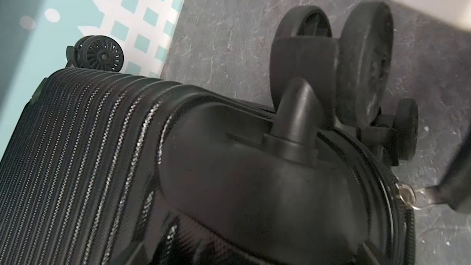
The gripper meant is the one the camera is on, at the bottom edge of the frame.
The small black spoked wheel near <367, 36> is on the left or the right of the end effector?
right
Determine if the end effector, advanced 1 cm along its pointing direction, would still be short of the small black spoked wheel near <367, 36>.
yes
